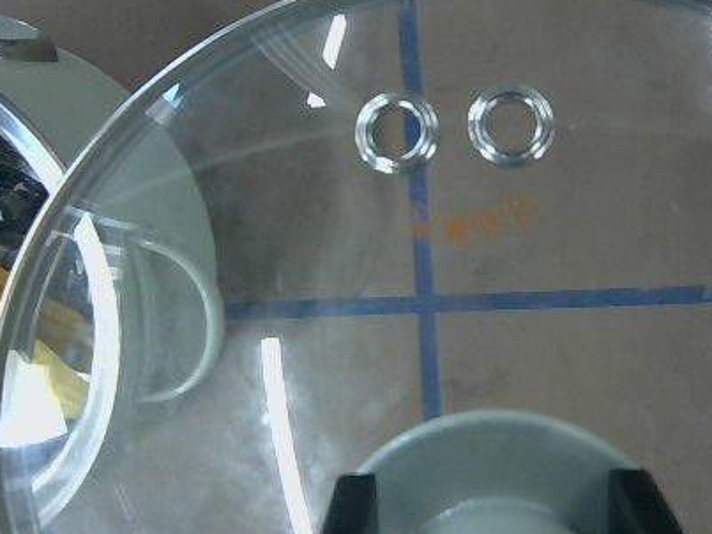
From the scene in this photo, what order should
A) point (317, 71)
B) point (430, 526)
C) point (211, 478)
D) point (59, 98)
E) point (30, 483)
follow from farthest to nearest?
point (59, 98) > point (211, 478) > point (30, 483) > point (317, 71) > point (430, 526)

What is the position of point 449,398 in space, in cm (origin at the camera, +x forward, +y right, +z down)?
(43.0, 4.9, 6.9)

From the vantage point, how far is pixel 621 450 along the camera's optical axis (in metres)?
0.40

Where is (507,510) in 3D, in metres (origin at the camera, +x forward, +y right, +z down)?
(0.145, 0.027, 0.043)

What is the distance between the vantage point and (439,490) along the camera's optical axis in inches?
5.93

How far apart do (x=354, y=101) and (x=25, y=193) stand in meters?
0.29

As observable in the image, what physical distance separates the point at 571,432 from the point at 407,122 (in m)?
0.10

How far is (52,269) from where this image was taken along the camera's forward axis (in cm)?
21.1

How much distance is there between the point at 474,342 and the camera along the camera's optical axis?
1.423 ft

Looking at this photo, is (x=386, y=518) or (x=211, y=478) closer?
(x=386, y=518)

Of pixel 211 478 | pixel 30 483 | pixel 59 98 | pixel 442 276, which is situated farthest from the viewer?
pixel 442 276

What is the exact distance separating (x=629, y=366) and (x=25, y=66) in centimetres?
32.4

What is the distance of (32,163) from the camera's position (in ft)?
1.08

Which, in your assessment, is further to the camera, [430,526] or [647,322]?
[647,322]

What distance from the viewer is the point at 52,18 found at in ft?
1.51

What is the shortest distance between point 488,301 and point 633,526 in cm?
28.8

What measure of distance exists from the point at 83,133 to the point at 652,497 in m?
0.29

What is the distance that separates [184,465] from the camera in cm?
24.7

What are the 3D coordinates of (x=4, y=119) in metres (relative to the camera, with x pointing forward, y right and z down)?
(0.329, -0.136, -0.058)

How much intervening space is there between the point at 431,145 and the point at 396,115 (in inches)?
0.76

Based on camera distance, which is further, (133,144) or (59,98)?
(59,98)

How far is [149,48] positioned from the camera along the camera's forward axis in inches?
17.84

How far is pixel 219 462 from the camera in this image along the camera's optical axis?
25.3 cm
